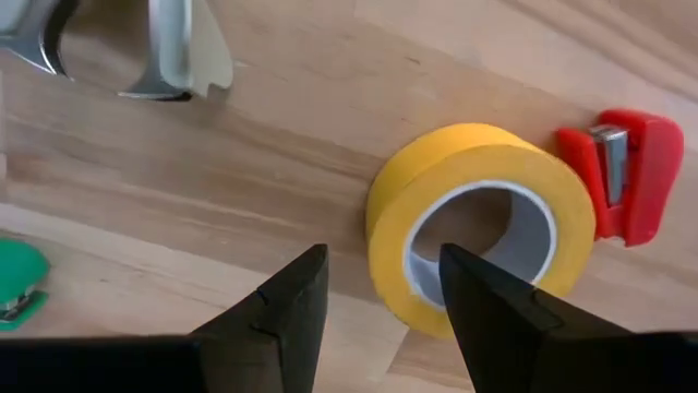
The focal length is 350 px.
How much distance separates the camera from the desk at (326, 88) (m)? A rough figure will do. Looks like 0.10 m.
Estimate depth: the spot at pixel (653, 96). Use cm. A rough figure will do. About 11 cm from the camera.
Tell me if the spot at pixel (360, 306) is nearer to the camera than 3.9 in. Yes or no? no
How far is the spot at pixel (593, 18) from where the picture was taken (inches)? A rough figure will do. Its depth is about 4 in.
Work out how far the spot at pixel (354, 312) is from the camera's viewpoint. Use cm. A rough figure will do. I'd estimate 14 cm.
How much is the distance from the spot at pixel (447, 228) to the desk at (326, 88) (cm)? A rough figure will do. ~6 cm
